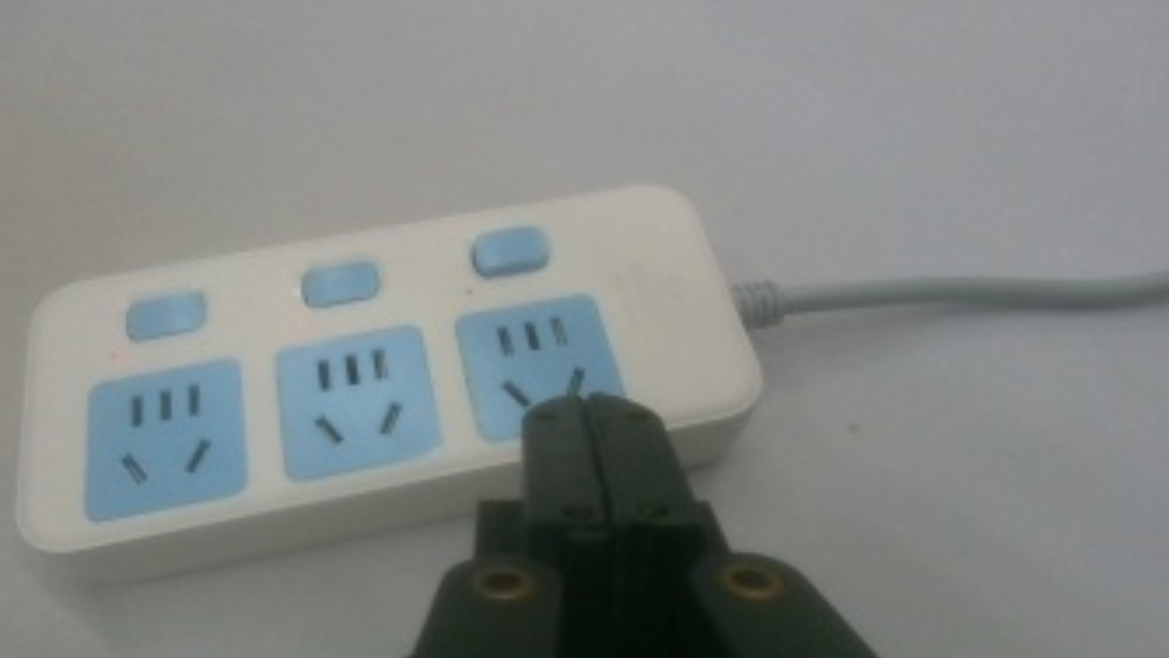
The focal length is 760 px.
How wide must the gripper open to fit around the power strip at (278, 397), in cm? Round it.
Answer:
Around 7cm, I'd say.
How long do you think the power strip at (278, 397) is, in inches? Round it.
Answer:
Approximately 6in.
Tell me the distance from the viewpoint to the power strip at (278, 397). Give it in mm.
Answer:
Roughly 171mm from the viewpoint.
